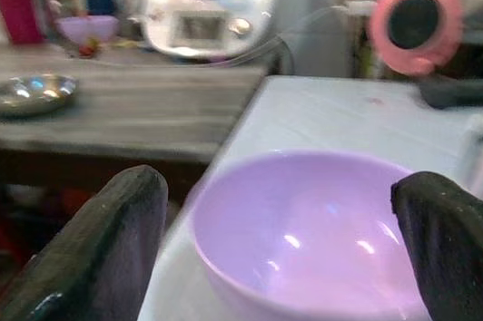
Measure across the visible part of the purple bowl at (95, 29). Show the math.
True size ~ 13.6 cm
Edges: (60, 31), (117, 28)
Size in pixels = sqrt((117 - 60)**2 + (31 - 28)**2) = 57 px
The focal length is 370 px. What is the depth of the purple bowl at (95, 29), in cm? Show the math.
Distance from the camera = focal length * true size / size in pixels = 370 * 13.6 / 57 = 88.3 cm
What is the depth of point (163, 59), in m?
0.824
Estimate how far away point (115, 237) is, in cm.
6.8
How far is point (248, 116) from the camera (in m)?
0.513
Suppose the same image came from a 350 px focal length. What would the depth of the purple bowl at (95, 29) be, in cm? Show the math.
Distance from the camera = focal length * true size / size in pixels = 350 * 13.6 / 57 = 83.5 cm
